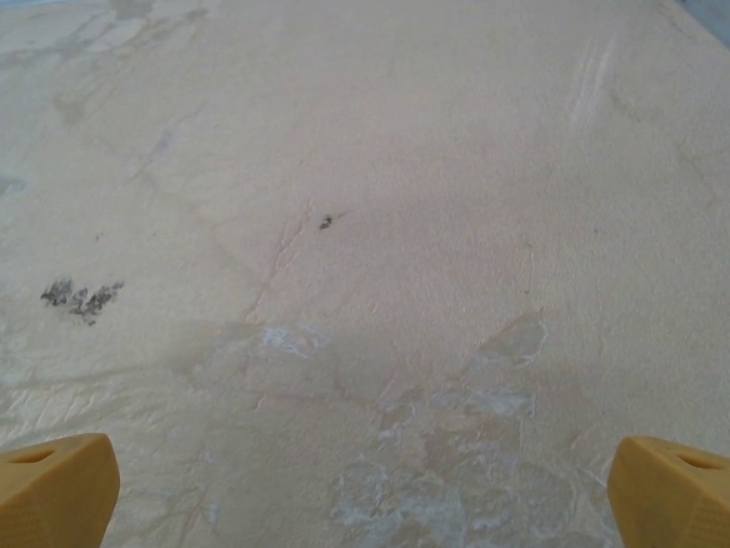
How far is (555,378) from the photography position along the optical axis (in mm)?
157

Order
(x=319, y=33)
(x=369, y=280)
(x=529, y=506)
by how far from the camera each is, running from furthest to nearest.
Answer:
1. (x=319, y=33)
2. (x=369, y=280)
3. (x=529, y=506)

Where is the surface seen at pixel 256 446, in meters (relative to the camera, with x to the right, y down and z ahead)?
(-0.033, 0.053, 0.149)

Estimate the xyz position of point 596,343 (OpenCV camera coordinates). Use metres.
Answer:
(0.077, 0.023, 0.164)

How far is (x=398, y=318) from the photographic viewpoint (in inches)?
6.85

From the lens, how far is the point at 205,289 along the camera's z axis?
0.19m

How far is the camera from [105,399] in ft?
0.53

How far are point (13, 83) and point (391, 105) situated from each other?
22.3 centimetres

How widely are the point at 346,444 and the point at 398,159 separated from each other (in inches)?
5.11

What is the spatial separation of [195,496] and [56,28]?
0.33 m

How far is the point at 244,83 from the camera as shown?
0.880ft

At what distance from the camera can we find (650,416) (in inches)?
5.84

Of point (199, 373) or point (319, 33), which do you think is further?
point (319, 33)

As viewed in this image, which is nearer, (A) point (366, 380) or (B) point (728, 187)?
(A) point (366, 380)

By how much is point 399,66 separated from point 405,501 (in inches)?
8.69

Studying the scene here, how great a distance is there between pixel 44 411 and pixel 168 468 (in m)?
0.05

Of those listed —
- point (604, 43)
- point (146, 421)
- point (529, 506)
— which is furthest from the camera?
point (604, 43)

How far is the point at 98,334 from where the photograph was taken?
0.18 meters

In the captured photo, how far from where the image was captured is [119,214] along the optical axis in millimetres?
214

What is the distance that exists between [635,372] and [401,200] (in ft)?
0.35

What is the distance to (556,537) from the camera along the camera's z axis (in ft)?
0.43

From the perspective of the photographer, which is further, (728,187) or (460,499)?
(728,187)

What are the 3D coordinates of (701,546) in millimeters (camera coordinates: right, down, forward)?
(48, 39, 70)
